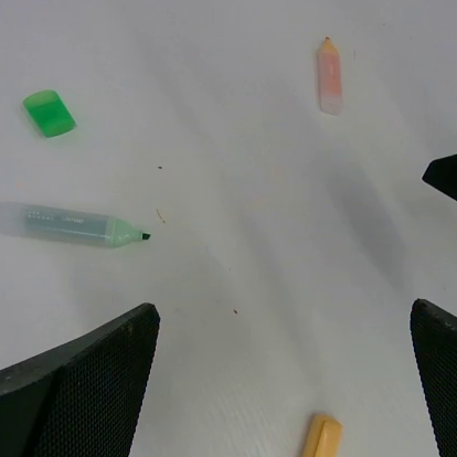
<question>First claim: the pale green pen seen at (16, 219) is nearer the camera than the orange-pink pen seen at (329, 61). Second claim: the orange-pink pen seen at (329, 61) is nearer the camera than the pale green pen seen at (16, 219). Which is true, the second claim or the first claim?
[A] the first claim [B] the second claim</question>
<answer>[A]</answer>
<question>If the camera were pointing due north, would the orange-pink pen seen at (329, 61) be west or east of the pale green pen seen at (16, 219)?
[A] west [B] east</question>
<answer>[B]</answer>
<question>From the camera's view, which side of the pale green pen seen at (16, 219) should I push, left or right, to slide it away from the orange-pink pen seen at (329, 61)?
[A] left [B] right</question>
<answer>[B]</answer>
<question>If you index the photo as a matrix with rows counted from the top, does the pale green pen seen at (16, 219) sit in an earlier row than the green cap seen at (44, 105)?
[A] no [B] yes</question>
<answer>[A]</answer>
